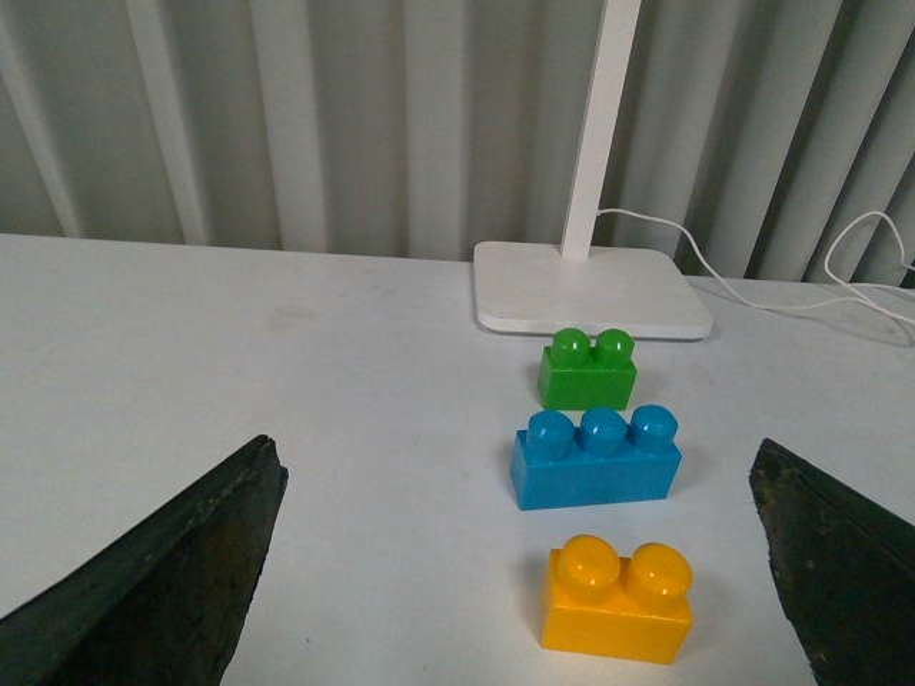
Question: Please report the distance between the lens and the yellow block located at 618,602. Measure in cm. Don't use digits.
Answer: Twenty-six centimetres

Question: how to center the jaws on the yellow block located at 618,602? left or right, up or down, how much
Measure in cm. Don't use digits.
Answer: Six centimetres right / sixteen centimetres down

